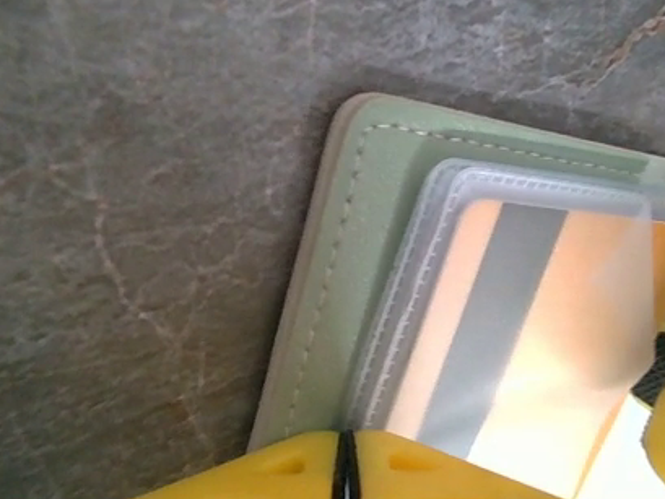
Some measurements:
<question>Compute the depth of the spot at (381, 464) in camera coordinates. Use a full sentence.</question>
<answer>The spot at (381, 464) appears at a camera distance of 3.1 inches.</answer>
<question>For this image, is the spot at (262, 236) less than 1 inch away from the camera? Write 1 for yes and 0 for no.</question>
<answer>0</answer>
<question>distance camera the spot at (498, 213)
Use a full sentence.</question>
<answer>Measured from the camera, the spot at (498, 213) is 3.5 inches away.</answer>
<question>Between the spot at (62, 212) and the spot at (475, 395), which is nearer the lens? Use a full sentence.</question>
<answer>Of the two, the spot at (475, 395) and the spot at (62, 212), the one nearest the camera is the spot at (62, 212).</answer>
<question>Does the gap between the lens and the spot at (231, 202) exceed 1 inch? Write 1 for yes and 0 for no.</question>
<answer>1</answer>
<question>At what distance from the camera does the spot at (174, 60) appear? Tell me briefly.</question>
<answer>The spot at (174, 60) is at a depth of 2.5 inches.</answer>
